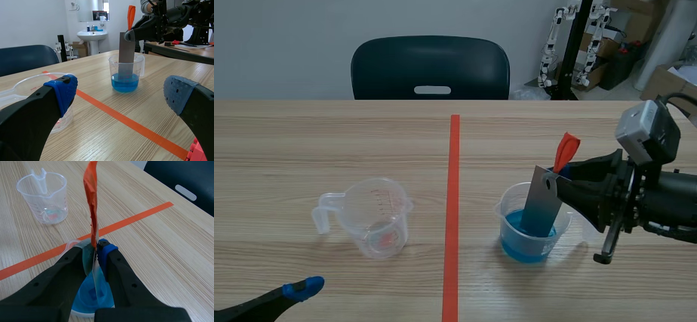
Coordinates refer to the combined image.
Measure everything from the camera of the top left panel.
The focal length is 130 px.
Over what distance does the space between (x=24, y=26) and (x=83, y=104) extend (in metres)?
1.943

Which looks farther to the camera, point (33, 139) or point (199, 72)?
point (199, 72)

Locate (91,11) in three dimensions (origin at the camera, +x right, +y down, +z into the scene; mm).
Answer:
(-313, -1306, 2396)

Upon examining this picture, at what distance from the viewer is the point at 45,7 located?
1949mm

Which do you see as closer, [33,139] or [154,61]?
[33,139]

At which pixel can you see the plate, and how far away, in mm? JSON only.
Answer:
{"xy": [126, 54], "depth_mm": 365}

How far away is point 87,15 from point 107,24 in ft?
1.307

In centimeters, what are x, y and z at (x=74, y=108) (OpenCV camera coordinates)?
(-7.9, 6.0, 30.4)

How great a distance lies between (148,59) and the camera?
2.213ft

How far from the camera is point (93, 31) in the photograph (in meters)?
2.401

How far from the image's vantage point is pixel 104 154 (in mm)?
198

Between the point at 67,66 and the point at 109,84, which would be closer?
the point at 109,84

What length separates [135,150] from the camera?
202mm

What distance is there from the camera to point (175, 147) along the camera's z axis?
206mm

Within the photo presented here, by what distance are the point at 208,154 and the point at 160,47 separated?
980mm

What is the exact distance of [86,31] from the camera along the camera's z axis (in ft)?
7.840

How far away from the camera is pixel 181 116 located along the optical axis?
0.096m

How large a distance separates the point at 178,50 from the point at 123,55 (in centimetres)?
64.4
